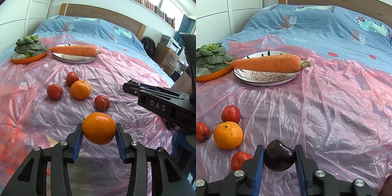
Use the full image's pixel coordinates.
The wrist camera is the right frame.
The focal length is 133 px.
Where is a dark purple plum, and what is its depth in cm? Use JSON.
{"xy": [280, 158], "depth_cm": 10.5}
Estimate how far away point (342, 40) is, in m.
0.636
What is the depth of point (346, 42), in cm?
60.9
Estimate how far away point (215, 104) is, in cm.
25.1
